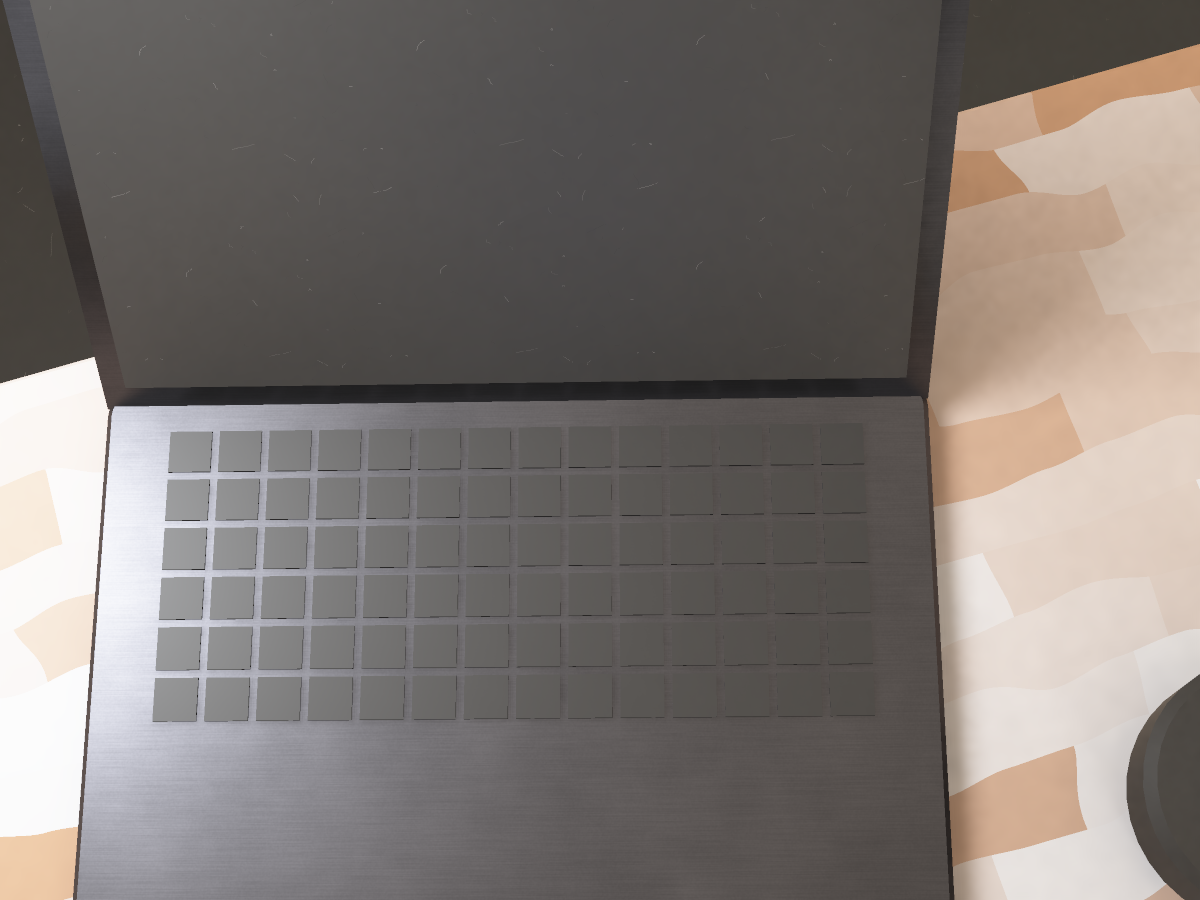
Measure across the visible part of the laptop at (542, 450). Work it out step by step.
Physical size ≈ 31.3 cm
Edges: (106, 450), (930, 450)
Size in the image = 930 - 106 = 824 px
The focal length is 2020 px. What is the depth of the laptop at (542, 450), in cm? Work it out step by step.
Distance = focal length × physical size / size in the image = 2020 × 31.3 / 824 = 76.7 cm
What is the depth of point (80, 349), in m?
1.70
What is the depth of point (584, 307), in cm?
74.0
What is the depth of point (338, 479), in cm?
76.4
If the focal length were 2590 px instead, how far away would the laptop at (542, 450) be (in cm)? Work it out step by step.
Distance = focal length × physical size / size in the image = 2590 × 31.3 / 824 = 98.4 cm
